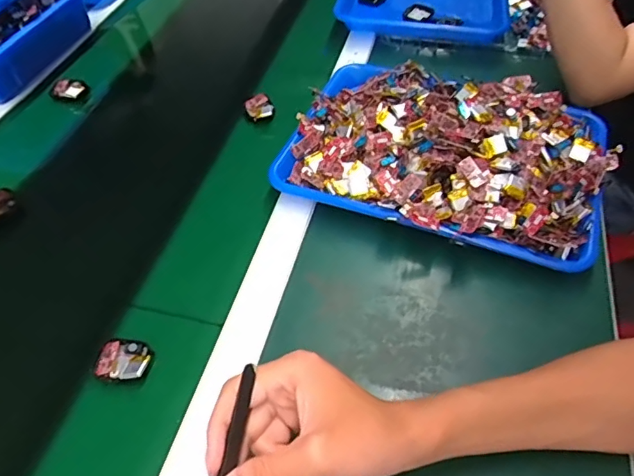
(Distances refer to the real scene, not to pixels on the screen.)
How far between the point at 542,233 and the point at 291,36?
1.456ft

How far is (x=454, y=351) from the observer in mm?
429

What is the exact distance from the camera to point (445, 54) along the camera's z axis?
0.717 metres

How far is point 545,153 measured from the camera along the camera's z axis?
0.488 meters

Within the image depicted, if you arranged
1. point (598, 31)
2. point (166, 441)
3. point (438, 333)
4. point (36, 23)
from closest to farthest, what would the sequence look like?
point (166, 441) < point (438, 333) < point (598, 31) < point (36, 23)

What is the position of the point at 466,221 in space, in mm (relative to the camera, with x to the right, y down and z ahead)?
(138, -15, 464)

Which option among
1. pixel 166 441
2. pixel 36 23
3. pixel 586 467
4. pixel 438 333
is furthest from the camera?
pixel 36 23

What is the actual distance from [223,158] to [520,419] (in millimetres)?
423

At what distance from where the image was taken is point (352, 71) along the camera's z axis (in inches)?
25.77

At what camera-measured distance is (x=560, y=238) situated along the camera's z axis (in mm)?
463

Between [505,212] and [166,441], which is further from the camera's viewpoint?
[505,212]

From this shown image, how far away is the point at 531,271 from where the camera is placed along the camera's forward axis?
460mm

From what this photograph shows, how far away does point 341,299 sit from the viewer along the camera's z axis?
0.471m

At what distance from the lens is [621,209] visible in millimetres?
782

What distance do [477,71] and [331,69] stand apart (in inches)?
8.30

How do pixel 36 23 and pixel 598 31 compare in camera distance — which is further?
pixel 36 23

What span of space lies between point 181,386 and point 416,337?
0.669 feet

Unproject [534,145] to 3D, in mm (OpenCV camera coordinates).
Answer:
(214, -91, 491)

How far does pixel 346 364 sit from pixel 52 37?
2.078 feet

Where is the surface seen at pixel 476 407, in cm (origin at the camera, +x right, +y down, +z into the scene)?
(10.3, 10.9, 32.3)

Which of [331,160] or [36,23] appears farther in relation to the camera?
[36,23]

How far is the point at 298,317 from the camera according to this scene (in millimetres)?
452

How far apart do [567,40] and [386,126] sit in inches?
10.48
